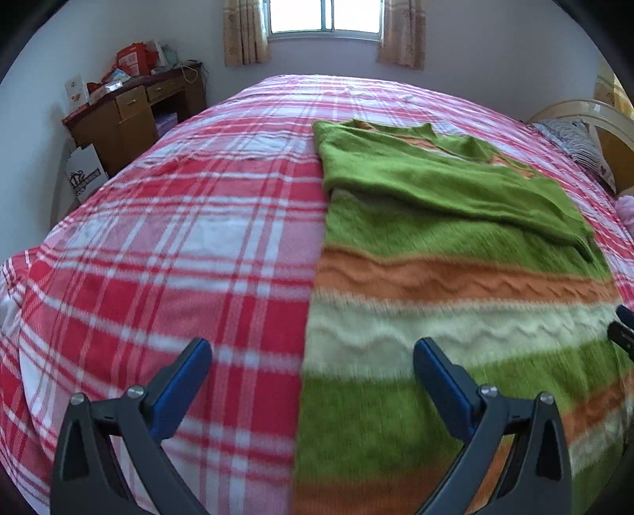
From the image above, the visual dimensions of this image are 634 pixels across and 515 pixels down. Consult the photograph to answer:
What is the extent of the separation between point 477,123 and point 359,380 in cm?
76.2

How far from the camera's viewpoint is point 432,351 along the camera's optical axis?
9.2cm

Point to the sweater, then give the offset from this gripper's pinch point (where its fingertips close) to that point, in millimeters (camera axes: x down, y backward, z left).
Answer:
[455, 277], offset (-30, -4, -94)

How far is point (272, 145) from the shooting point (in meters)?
0.27

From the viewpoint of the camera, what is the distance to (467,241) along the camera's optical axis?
0.15m

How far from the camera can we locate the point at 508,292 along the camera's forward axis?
0.414ft

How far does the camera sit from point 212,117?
0.41 m

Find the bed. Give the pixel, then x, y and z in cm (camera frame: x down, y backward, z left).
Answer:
(166, 221), at (-4.1, -17.5, 12.0)

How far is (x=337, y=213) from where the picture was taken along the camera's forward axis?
167 millimetres

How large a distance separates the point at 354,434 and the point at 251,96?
75.5cm

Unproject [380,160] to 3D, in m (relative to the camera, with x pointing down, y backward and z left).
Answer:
(-0.109, -0.215, -0.071)

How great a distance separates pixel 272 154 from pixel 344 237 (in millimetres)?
160

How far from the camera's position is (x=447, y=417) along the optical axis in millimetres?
69

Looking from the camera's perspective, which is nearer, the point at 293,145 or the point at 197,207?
the point at 197,207

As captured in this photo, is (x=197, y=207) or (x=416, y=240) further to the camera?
(x=197, y=207)

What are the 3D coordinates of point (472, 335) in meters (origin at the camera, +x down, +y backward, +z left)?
(0.037, -0.112, -0.093)

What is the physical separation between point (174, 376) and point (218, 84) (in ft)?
8.13

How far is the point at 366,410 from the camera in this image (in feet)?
0.31

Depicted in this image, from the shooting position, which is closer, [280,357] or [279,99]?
[280,357]
